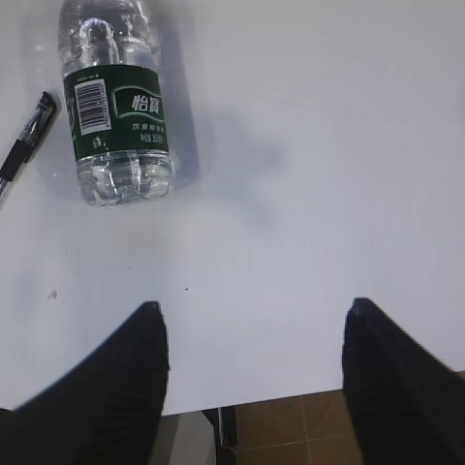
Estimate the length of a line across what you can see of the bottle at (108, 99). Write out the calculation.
Real span ~ 5.8 cm
Edges: (67, 105), (159, 93)
Span in the image = sqrt((159 - 67)**2 + (105 - 93)**2) = 93 px
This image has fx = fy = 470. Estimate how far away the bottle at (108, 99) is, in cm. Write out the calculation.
Distance from the camera = focal length * real span / span in the image = 470 * 5.8 / 93 = 29.3 cm
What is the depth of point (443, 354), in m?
0.359
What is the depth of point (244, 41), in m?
0.356
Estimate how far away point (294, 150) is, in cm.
35.6
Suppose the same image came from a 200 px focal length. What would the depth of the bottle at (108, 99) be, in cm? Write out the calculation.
Distance from the camera = focal length * real span / span in the image = 200 * 5.8 / 93 = 12.5 cm
